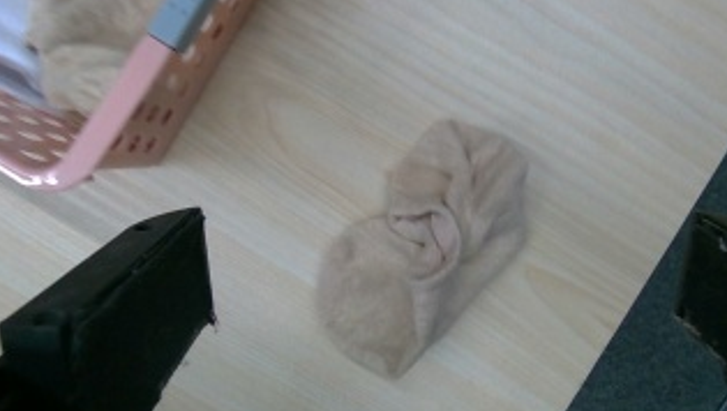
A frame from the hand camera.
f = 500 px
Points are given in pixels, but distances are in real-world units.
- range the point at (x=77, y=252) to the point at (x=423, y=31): 8 inches
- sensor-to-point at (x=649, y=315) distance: 37 inches
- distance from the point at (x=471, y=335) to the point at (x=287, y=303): 4 inches
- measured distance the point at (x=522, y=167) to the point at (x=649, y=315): 35 inches
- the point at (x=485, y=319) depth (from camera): 10 inches
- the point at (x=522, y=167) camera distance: 10 inches
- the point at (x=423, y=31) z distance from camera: 10 inches
